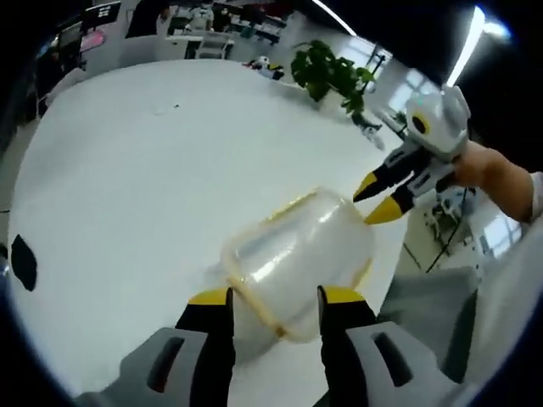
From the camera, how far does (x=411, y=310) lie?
0.202 metres

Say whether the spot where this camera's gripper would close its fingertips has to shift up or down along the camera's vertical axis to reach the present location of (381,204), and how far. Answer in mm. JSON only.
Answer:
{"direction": "up", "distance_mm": 50}

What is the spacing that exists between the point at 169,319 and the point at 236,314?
2.96 inches

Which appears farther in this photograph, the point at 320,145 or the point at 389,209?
the point at 320,145

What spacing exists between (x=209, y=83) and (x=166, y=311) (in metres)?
0.647

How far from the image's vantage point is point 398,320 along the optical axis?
0.676 ft

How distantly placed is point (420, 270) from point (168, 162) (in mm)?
2554

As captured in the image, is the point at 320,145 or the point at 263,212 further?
the point at 320,145

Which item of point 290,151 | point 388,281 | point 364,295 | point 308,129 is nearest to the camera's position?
point 364,295

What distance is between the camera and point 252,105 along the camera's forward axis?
1.538ft

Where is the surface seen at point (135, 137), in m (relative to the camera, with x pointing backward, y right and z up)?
(-0.246, -0.267, 0.126)

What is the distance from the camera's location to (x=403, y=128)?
228.3 centimetres

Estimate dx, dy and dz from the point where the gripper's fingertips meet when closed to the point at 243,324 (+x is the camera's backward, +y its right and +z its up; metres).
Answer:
(-0.037, -0.033, -0.080)

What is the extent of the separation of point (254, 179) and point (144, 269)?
21.4cm

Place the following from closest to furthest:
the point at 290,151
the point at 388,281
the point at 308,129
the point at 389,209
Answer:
the point at 389,209 < the point at 388,281 < the point at 290,151 < the point at 308,129

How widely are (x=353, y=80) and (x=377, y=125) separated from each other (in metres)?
0.339

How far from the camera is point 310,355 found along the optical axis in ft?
0.520

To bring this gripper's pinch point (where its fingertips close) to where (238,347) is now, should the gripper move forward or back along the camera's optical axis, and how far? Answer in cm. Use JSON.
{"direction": "forward", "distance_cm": 1.9}

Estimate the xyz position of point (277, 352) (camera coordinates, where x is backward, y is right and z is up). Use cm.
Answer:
(-15.2, 0.2, -16.7)

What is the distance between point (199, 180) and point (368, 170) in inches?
18.79

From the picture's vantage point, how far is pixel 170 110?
32.7 cm

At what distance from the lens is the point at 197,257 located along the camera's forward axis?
189mm

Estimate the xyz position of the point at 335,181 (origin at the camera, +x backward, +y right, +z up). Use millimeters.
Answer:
(-384, 132, 50)

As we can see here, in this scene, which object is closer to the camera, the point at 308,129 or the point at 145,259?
the point at 145,259

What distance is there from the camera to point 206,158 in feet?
0.924

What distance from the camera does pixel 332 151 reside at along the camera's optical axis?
47.0cm

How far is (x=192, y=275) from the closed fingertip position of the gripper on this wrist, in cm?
10.7
